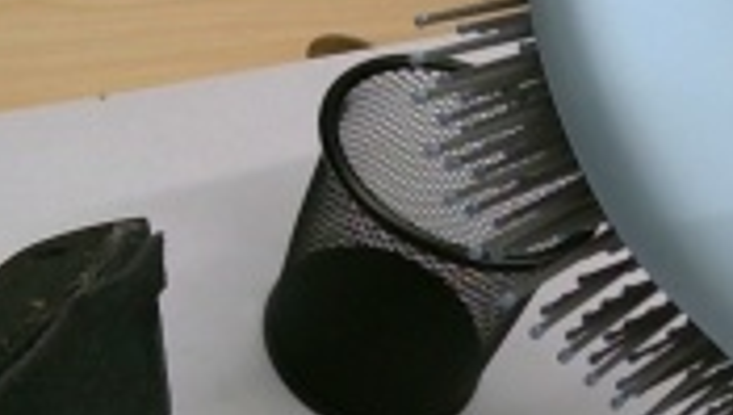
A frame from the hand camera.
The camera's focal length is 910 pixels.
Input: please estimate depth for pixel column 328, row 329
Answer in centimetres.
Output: 29.1 centimetres
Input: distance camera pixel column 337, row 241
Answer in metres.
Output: 0.269 metres
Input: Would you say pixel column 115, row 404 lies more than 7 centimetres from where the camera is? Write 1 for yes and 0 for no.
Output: 1
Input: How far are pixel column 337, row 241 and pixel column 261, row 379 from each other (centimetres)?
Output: 7.4 centimetres
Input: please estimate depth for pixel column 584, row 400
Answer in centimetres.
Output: 35.1 centimetres
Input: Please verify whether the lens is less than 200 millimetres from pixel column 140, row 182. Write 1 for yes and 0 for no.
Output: 0
